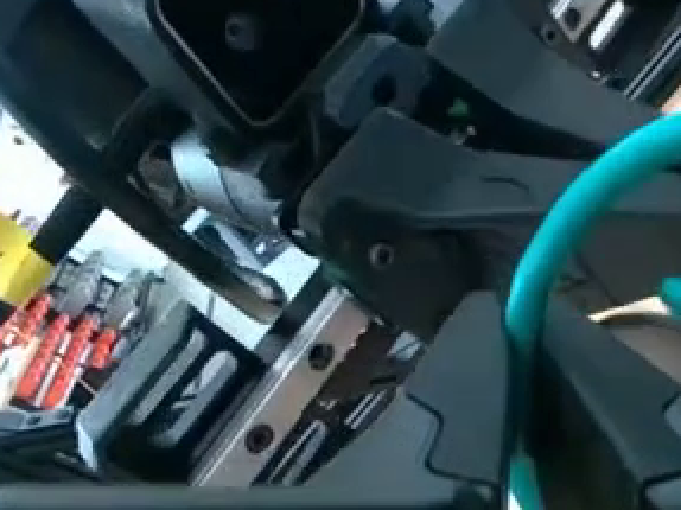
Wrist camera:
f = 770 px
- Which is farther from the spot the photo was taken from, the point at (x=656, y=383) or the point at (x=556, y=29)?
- The point at (x=556, y=29).
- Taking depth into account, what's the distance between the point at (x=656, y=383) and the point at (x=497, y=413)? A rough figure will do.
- 16 mm.
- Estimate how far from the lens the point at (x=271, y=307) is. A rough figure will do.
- 176 mm.
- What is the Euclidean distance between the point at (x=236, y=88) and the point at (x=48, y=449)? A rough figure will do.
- 508 mm.
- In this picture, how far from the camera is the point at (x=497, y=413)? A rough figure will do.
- 68 mm.
